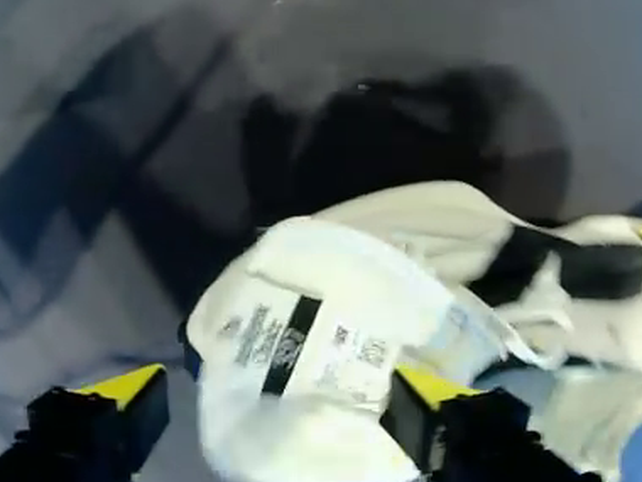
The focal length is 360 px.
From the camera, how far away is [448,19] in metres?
0.15

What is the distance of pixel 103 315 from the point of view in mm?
192

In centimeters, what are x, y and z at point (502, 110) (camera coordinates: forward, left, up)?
(15.8, -9.4, 6.5)

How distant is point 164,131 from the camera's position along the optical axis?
16.5cm

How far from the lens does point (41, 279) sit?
18.9 cm

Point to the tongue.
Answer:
(310,328)

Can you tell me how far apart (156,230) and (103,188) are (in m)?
0.04

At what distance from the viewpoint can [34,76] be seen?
157mm

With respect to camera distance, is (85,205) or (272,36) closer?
(272,36)

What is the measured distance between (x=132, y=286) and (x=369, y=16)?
195 millimetres

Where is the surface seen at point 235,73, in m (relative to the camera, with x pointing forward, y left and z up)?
(0.158, 0.040, 0.082)

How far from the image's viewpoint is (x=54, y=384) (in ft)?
0.69

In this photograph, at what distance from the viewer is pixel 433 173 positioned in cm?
16.7

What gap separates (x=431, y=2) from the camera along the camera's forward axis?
0.477ft

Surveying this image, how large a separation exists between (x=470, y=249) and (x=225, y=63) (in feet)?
0.49

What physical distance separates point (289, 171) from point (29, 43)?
0.20 meters

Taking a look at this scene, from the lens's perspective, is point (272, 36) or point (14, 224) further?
point (14, 224)
